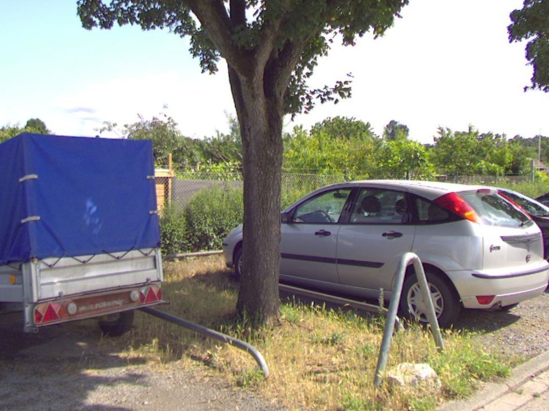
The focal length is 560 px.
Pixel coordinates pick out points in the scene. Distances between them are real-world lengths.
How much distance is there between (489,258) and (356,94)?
6.36 feet

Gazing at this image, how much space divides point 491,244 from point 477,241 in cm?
13

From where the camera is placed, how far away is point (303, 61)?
6.54m

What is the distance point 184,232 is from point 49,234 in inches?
276

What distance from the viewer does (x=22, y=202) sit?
376cm

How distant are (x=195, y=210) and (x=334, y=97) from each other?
558 cm

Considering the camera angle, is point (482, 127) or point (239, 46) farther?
point (482, 127)

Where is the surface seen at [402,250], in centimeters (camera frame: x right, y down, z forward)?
(131, 45, 616)

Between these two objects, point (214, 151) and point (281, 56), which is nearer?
point (281, 56)

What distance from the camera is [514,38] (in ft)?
56.9

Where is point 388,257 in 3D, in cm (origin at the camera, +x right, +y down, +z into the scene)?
(118, 52, 624)

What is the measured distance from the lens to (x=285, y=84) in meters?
5.48

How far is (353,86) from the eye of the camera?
5.63 metres

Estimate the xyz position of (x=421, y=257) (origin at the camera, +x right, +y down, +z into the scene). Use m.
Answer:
(1.46, 0.49, 5.97)

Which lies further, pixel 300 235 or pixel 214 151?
pixel 214 151

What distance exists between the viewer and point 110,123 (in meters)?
18.2

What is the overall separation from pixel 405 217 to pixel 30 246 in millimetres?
3905

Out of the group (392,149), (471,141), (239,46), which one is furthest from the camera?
(471,141)

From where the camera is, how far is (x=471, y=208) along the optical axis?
5923 mm

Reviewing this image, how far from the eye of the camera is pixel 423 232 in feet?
19.8

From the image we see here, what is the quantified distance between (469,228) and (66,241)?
151 inches

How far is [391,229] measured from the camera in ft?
20.5

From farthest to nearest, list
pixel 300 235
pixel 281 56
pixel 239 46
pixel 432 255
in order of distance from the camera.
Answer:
pixel 300 235 → pixel 432 255 → pixel 281 56 → pixel 239 46
